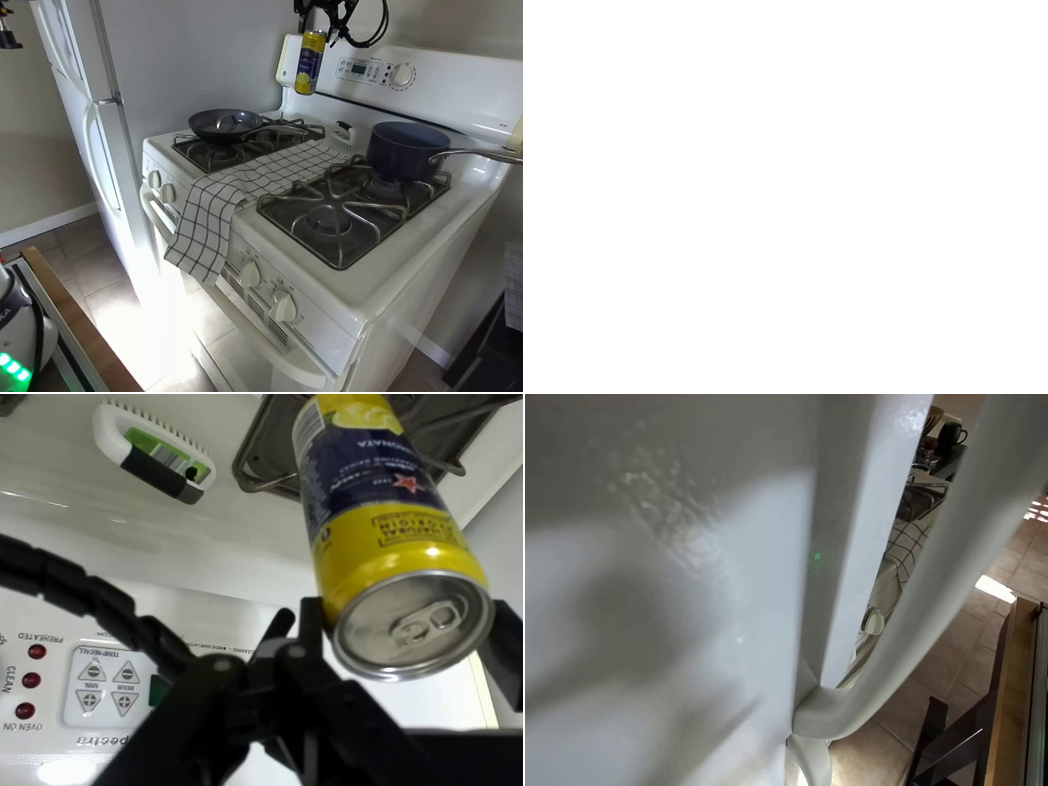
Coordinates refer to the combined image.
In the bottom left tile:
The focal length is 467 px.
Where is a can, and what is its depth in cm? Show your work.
Pixel: (376, 467)
Edge pixels: (310, 550), (448, 512)
Span in the image = sqrt((448 - 310)^2 + (550 - 512)^2) = 143 px
Physical span: about 4.8 cm
Depth = focal length * physical span / span in the image = 467 * 4.8 / 143 = 15.7 cm
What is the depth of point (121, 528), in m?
0.429
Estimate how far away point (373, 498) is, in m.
0.151
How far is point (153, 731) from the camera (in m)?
0.092
